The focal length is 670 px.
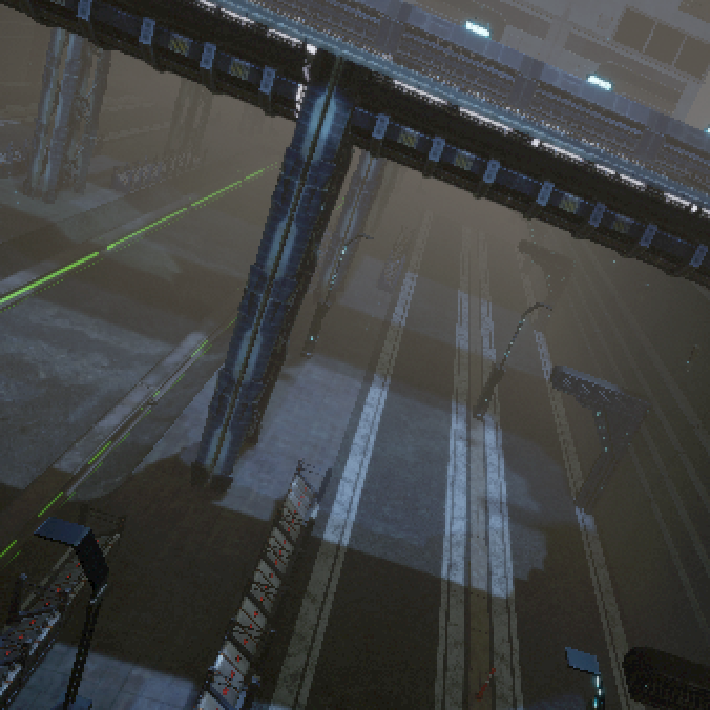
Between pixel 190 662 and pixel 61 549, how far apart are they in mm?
4515

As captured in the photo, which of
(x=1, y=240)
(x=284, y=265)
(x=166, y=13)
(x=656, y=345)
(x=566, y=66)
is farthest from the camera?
(x=566, y=66)

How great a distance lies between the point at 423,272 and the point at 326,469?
23.6 metres

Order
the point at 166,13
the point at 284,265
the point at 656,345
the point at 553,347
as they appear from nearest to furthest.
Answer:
the point at 166,13, the point at 284,265, the point at 656,345, the point at 553,347

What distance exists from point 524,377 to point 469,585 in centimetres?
1608

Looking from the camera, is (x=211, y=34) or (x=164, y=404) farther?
(x=164, y=404)

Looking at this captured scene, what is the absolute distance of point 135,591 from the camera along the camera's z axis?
53.3ft

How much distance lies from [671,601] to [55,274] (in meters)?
25.9

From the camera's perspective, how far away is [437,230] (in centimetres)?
5431

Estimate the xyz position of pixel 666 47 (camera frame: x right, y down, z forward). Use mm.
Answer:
(24059, -23796, 47184)

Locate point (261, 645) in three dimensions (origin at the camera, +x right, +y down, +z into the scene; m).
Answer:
(-1.86, 6.27, 15.62)

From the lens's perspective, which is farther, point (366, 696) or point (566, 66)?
point (566, 66)

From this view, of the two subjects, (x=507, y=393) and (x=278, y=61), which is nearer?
(x=278, y=61)

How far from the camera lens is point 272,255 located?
54.3ft

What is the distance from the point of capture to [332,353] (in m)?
29.1

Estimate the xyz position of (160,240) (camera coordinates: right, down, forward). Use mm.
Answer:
(-9725, -6107, 36851)

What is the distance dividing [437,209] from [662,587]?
156 ft

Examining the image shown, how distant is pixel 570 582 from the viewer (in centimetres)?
2053

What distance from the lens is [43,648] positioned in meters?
14.2

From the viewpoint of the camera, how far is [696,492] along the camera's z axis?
17.6m

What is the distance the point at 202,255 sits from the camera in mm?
36919

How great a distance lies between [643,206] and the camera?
566 inches

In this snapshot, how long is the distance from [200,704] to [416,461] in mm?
11891
